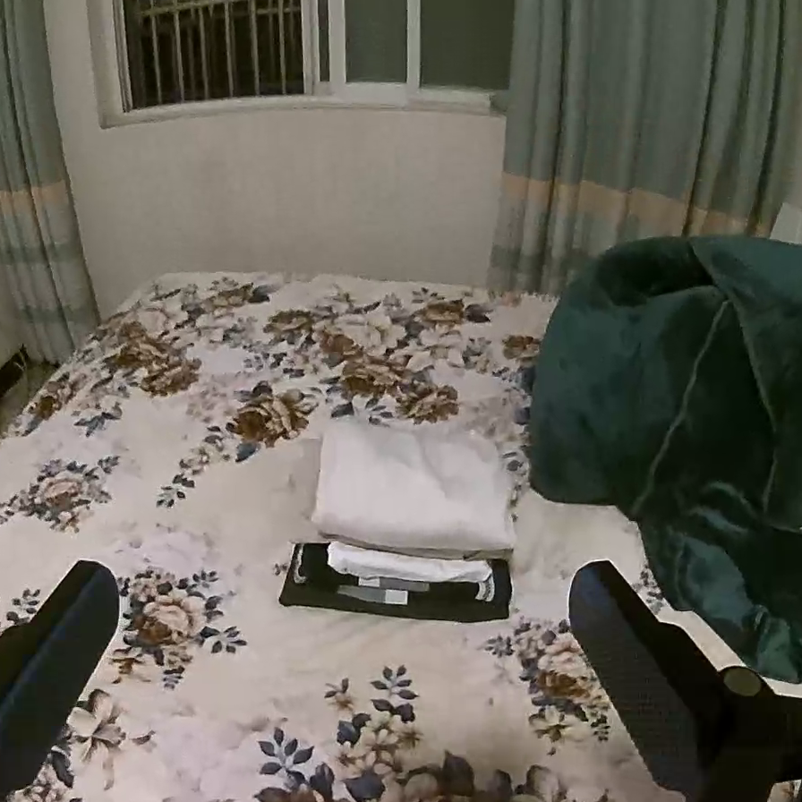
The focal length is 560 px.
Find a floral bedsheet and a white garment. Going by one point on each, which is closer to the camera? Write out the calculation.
Floral bedsheet: at (319, 782), depth: about 52.5 cm
White garment: at (424, 488), depth: about 63.2 cm
Depths: 52.5 < 63.2
Closer: floral bedsheet
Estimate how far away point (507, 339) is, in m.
1.227
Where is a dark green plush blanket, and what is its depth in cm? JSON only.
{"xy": [718, 390], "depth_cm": 76.2}
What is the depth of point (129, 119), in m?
1.637
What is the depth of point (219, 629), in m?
0.692
